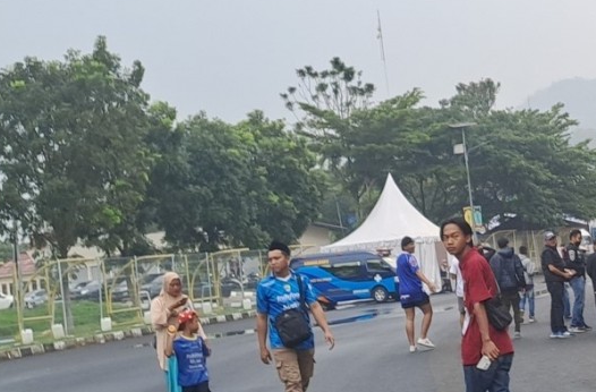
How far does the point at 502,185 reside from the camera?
53473mm

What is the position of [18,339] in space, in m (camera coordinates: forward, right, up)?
(24.22, -7.21, -3.70)

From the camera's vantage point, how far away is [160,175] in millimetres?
36855

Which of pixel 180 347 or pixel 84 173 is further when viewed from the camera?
pixel 84 173

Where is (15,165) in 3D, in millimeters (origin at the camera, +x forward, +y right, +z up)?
(29732, -8935, 952)

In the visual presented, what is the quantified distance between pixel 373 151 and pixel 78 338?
26758 millimetres

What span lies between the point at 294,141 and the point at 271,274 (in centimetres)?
3663

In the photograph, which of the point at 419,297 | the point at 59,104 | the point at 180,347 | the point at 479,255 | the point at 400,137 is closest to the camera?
the point at 479,255

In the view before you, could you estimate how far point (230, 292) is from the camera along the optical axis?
34.4 metres

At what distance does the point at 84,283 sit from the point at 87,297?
59 centimetres

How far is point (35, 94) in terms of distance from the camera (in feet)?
97.8

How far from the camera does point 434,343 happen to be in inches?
609

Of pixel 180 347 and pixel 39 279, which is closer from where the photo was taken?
pixel 180 347

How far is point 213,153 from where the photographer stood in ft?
127

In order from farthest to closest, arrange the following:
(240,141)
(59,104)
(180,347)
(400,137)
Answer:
(400,137) → (240,141) → (59,104) → (180,347)

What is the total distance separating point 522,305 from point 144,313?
1387 centimetres

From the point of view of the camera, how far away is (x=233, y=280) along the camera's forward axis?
34.3 meters

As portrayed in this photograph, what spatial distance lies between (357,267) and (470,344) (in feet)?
95.9

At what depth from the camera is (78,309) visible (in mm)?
26751

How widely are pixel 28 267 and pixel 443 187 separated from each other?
82.3 feet

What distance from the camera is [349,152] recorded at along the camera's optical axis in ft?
163

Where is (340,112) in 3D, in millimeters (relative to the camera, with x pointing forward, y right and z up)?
(53562, 2378, 4672)

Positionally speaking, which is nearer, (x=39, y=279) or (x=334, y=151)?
(x=39, y=279)
